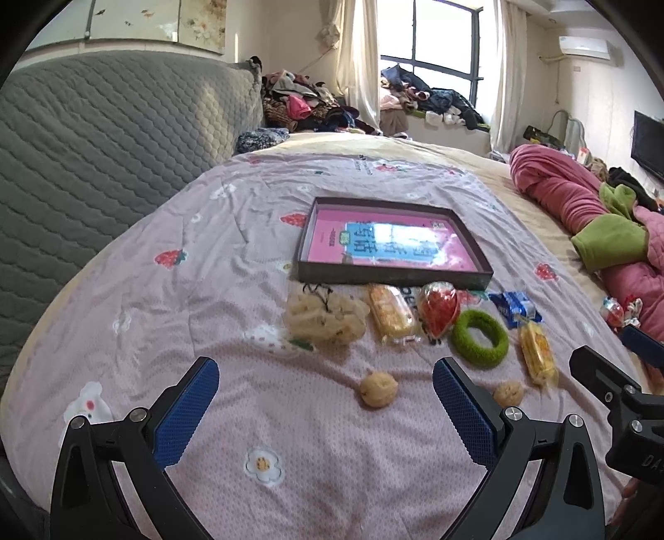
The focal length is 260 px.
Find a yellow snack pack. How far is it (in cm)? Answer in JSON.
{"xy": [390, 318], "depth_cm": 27.7}
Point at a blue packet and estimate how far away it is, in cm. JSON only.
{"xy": [515, 305], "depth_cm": 29.4}
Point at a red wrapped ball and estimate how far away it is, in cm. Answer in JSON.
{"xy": [438, 310], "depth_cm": 26.5}
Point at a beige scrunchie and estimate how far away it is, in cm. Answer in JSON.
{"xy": [326, 318], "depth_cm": 22.7}
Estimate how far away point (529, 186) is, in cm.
72.5
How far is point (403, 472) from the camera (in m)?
0.16
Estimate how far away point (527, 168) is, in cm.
69.5
